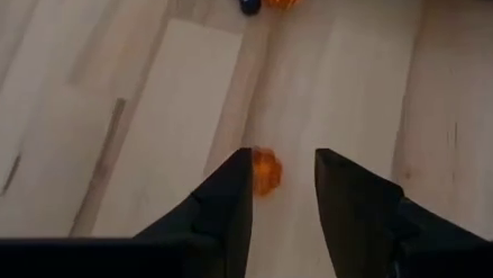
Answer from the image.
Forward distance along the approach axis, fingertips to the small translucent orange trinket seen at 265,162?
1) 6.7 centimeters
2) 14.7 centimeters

1)

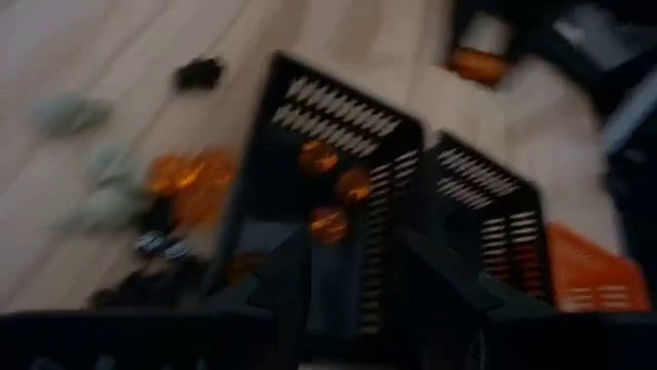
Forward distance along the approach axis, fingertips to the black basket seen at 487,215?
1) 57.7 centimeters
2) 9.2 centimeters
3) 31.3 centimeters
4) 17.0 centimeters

4)

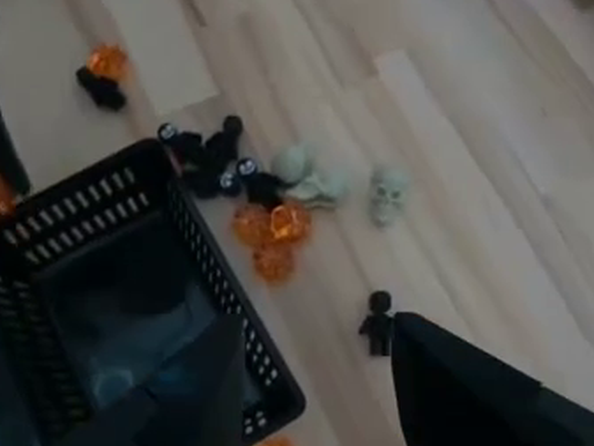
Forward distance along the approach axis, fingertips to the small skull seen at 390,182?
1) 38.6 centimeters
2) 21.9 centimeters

2)

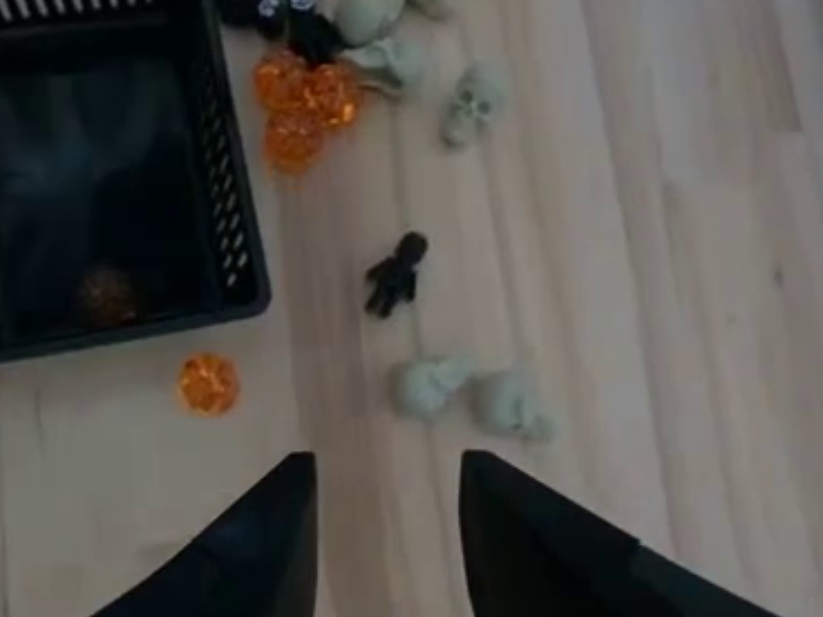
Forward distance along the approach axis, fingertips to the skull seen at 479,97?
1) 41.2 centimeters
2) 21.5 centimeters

2)

